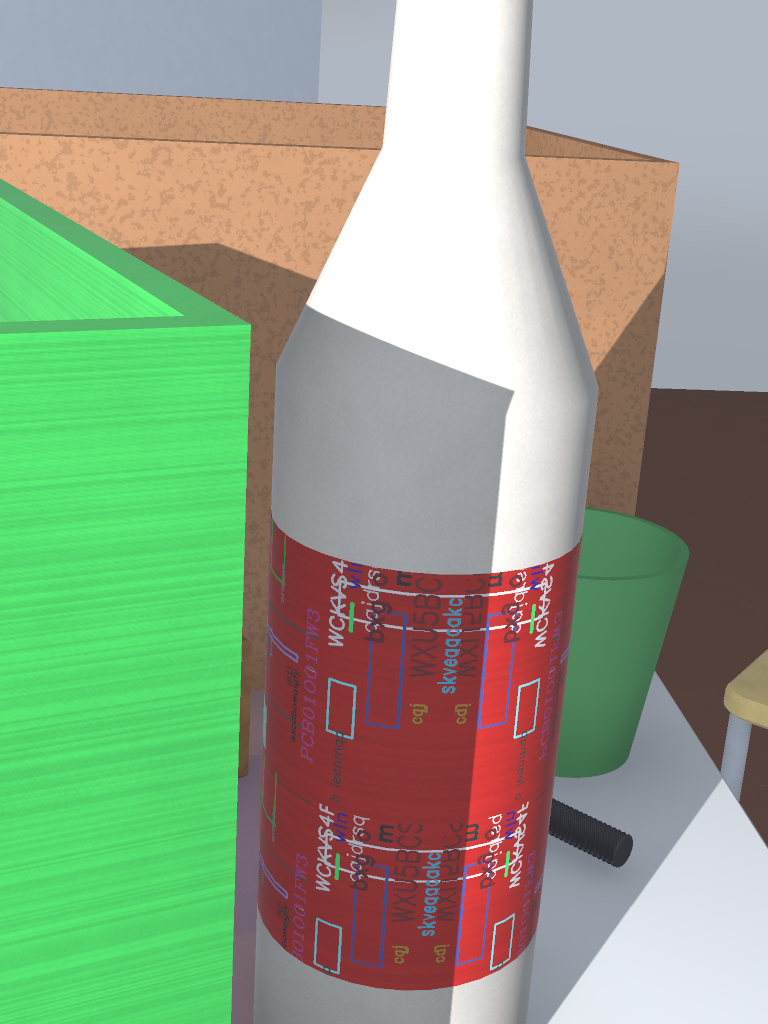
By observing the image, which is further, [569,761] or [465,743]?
[569,761]

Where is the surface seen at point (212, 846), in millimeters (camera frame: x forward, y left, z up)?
(229, 28, -55)

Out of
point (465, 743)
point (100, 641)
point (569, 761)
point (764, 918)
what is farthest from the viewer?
point (569, 761)

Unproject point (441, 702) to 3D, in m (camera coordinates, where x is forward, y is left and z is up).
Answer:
(0.313, -0.013, -0.043)

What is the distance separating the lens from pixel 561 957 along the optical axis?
419 millimetres

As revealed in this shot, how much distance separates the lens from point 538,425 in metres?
0.298

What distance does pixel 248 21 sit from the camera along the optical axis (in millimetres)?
5300

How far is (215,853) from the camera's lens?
0.229 metres

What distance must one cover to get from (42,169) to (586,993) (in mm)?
328

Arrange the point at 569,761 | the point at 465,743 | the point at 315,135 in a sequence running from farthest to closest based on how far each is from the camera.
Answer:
the point at 315,135 > the point at 569,761 > the point at 465,743

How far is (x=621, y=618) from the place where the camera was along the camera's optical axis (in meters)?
0.491

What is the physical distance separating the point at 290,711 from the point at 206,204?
239mm

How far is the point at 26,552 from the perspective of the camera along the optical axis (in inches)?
7.79

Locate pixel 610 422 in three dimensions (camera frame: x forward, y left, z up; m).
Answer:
(0.569, -0.093, 0.037)

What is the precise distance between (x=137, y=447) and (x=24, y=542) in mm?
21

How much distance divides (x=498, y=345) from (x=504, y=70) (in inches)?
2.28

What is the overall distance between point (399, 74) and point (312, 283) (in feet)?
0.744

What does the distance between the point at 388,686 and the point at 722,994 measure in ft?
0.562

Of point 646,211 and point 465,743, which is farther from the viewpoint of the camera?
point 646,211

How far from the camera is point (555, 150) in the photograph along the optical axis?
0.647 metres

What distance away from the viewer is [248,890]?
1.447 ft

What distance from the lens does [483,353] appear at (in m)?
0.293
